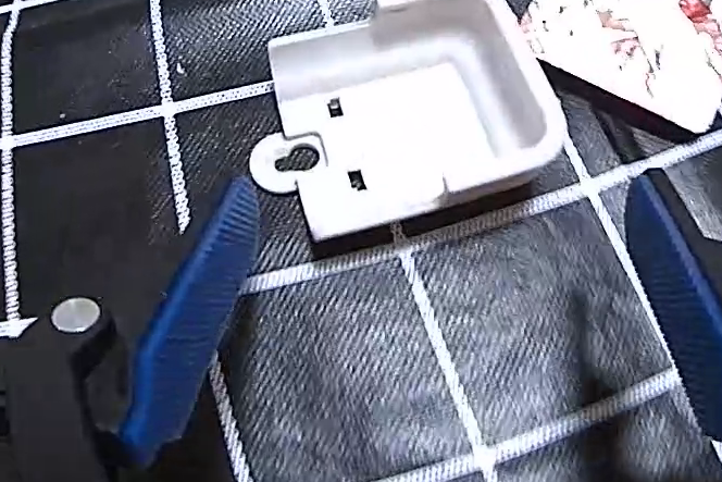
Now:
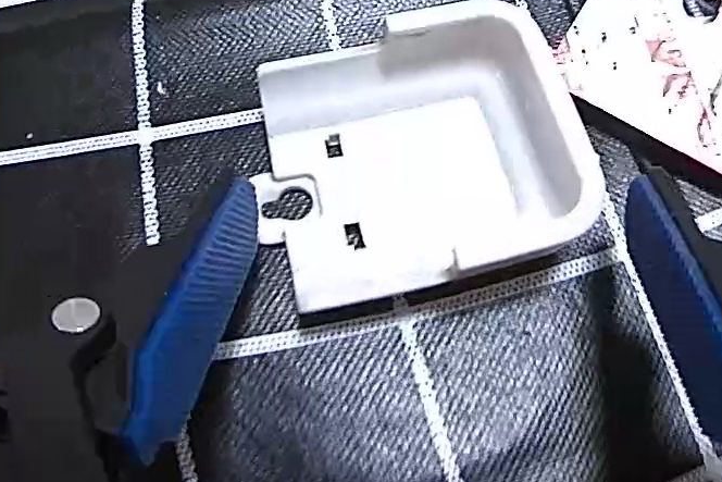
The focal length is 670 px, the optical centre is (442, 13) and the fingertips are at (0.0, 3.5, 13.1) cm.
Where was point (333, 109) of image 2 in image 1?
[333, 76]
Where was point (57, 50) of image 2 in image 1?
[81, 41]
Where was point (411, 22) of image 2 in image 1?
out of view
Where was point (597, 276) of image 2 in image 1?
[566, 209]
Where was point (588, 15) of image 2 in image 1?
out of view
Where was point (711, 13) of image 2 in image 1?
out of view
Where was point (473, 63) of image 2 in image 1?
[450, 34]
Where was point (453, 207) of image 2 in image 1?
[440, 150]
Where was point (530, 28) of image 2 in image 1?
[498, 3]
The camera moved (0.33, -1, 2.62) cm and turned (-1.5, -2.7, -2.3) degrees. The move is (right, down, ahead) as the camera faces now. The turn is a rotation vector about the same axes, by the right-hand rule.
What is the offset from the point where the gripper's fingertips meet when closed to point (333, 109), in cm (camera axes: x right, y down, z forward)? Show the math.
Match in image 1: (333, 76)
Lens distortion: small
Without the rotation = (333, 76) rotated by (1.5, 2.7, 2.3) degrees = (363, 54)
Shift in y = 54 − 109 = -55 px
Pixels from centre = 54 − 13 = 41 px
Depth = (focal length × move down − pixels from centre × move ahead) ÷ shift = (670 × (-1) − 41 × 2.62) ÷ (-55) = (-670 − 107.42) ÷ (-55) = -777.42 ÷ (-55) = 14.1 cm
Right of the camera = (x − centre x) × depth ÷ focal length = (333 − 442) × 14.1 ÷ 670 = -2.3 cm
Down from the camera = (y − centre y) × depth ÷ focal length = (109 − 13) × 14.1 ÷ 670 = 2.0 cm
Offset = (right, down, depth) − fingertips = (-2.3, 2.0, 14.1) − (0.0, 3.5, 13.1) = (-2.3, -1.5, 1.0) cm
Would the fingertips close on that exact spot? maybe
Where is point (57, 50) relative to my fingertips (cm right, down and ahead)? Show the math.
Match in image 1: (81, 41)
Lens distortion: too large to triangulate
Depth ≈ 15.1 cm
Right of the camera ≈ -9.9 cm
Down from the camera ≈ 1.0 cm
Offset = (right, down, depth) − fingertips = (-9.9, 1.0, 15.1) − (0.0, 3.5, 13.1) = (-9.9, -2.5, 2.0) cm
Would the fingertips close on that exact spot? no
